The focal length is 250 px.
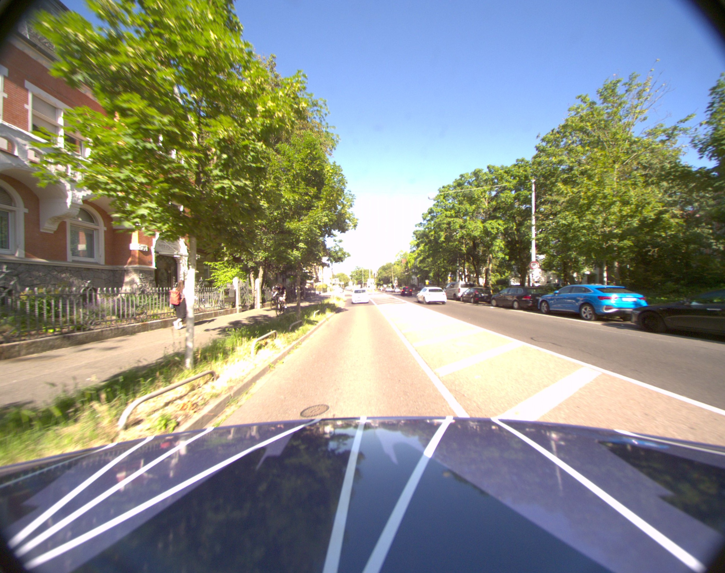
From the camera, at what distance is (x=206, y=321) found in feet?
36.2

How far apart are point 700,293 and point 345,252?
2217 cm

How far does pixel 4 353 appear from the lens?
489cm

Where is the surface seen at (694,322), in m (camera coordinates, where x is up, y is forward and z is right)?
(-0.89, 6.86, 8.93)

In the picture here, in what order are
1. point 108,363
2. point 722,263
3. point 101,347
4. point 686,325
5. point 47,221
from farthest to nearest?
1. point 722,263
2. point 47,221
3. point 686,325
4. point 101,347
5. point 108,363

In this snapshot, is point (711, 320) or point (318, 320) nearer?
point (711, 320)

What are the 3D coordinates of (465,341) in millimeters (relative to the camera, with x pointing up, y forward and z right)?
(-1600, 7833, 3139)

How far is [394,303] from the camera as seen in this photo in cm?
2459

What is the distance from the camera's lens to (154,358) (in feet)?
19.0

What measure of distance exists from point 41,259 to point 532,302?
23374 millimetres

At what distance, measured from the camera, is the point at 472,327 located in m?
10.5

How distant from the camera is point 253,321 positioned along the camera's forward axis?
38.6 feet

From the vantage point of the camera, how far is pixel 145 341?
7394mm

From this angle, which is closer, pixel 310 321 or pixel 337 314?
pixel 310 321

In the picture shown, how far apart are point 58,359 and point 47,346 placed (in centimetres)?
37

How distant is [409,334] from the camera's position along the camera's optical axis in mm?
9146

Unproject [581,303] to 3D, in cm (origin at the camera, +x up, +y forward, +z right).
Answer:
(-63, 1106, 944)

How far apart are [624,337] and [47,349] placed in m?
16.1

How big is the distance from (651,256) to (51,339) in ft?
103

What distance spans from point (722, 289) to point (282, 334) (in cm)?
2174

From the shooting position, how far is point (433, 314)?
51.4 ft

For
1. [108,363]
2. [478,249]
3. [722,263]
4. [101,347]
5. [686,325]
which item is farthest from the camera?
[478,249]

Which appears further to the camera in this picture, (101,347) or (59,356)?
(101,347)
